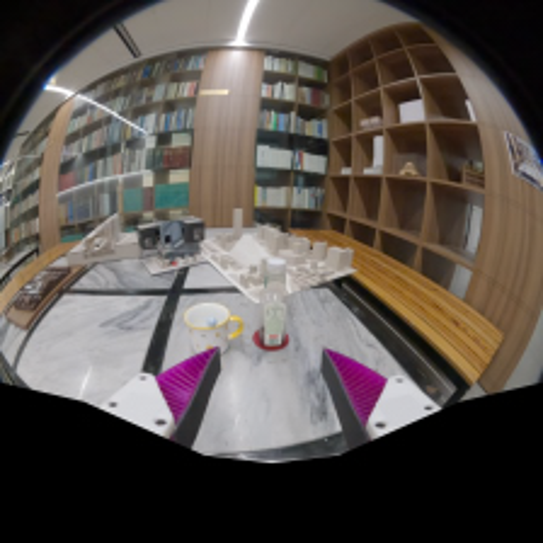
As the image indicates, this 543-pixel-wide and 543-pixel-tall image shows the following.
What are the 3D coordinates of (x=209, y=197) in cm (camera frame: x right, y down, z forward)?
(-72.7, -85.7, 230.8)

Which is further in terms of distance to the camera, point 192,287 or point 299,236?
point 299,236

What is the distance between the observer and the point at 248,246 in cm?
102.6

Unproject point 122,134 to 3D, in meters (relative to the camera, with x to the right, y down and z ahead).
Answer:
(-1.907, -1.738, 1.706)

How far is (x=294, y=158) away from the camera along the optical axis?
93.28 inches

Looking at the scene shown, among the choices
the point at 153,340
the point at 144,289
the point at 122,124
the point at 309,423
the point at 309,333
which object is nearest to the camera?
the point at 309,423

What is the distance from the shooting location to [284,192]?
2501 millimetres

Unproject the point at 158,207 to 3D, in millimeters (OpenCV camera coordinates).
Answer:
(-1360, -765, 2211)

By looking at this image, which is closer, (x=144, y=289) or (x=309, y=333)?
(x=309, y=333)

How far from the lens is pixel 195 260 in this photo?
3.129 feet

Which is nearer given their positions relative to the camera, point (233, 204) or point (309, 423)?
point (309, 423)

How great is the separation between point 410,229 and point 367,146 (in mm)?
1040

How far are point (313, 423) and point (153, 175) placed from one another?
8.977 ft

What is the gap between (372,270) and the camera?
1240 mm

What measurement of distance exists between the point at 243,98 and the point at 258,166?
3.126 ft

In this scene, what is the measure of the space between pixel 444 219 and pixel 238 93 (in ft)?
8.495

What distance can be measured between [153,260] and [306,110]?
8.970 feet

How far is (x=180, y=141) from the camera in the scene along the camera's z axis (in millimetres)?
2316

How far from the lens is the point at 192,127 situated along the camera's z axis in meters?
1.928

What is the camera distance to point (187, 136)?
231.0 cm

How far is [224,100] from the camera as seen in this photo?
6.094 ft

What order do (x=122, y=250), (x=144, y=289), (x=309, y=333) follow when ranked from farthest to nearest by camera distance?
(x=122, y=250) → (x=144, y=289) → (x=309, y=333)

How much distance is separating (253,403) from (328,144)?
299.7 cm
